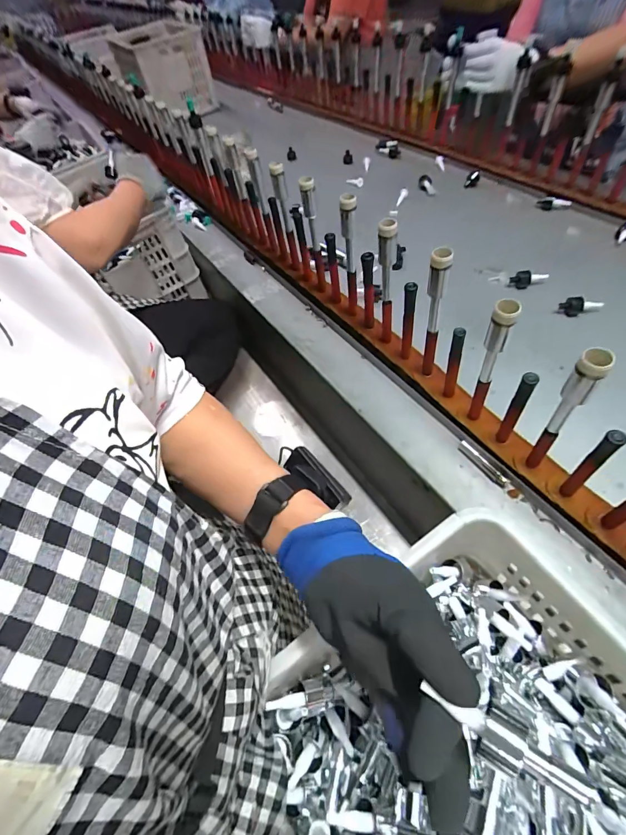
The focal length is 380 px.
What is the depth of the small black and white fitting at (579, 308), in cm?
70.6
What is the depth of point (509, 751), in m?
0.20
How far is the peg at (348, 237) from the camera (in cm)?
65.5
